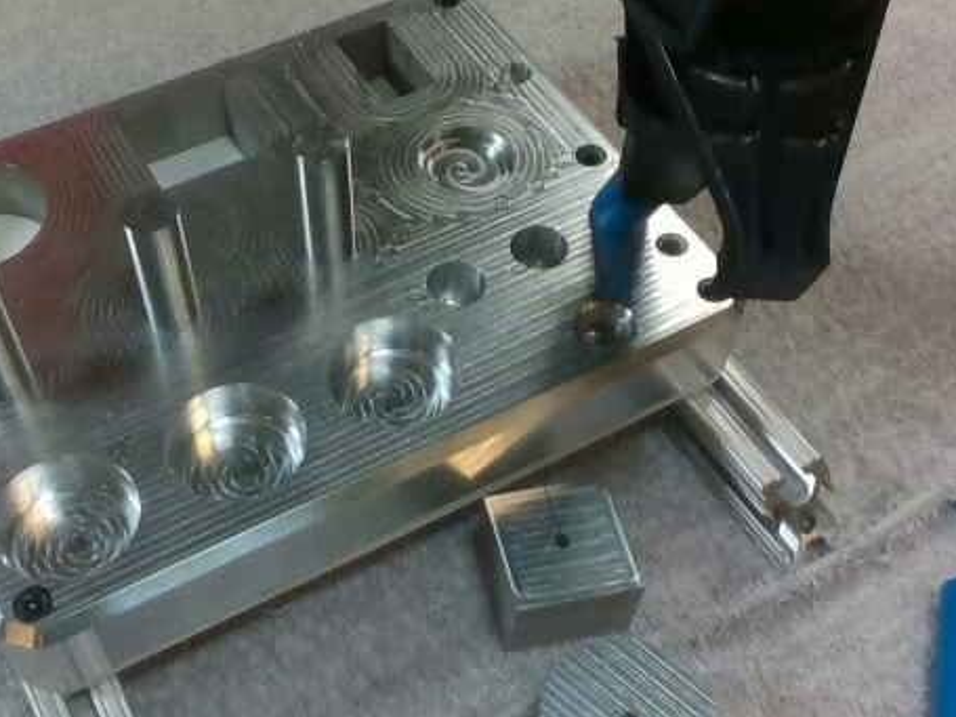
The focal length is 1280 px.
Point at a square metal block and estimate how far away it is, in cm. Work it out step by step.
Location: (553, 549)
Edge pixels: (547, 485), (573, 637)
Apparent size = sqrt((573 - 547)**2 + (637 - 485)**2) = 154 px
Physical size ~ 4.6 cm
Depth = focal length * physical size / apparent size = 1280 * 4.6 / 154 = 38.2 cm
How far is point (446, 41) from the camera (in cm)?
46.6
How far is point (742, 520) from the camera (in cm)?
41.6
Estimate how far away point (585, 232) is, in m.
0.41
